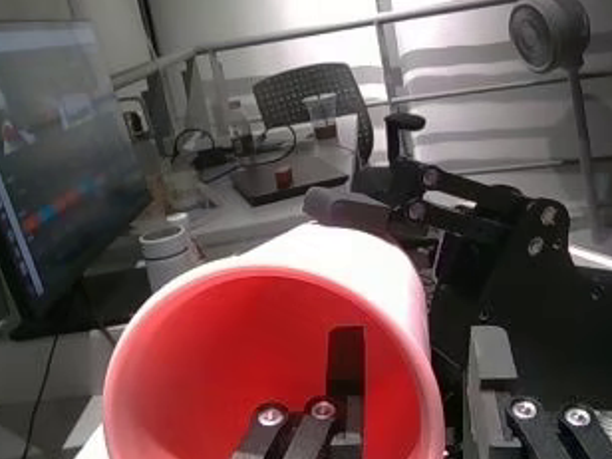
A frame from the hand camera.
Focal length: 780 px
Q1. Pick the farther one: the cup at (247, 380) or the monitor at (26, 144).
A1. monitor

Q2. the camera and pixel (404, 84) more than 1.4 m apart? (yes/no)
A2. yes

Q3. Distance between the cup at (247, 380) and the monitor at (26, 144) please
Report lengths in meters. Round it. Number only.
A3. 0.9

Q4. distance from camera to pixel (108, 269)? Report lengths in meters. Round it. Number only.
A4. 1.4

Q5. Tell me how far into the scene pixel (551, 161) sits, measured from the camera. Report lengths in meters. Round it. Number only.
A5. 3.2

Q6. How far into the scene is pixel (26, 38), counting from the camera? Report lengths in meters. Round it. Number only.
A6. 1.1

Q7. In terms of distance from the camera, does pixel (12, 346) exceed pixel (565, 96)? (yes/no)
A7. no

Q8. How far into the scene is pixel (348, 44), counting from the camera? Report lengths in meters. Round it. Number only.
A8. 3.2

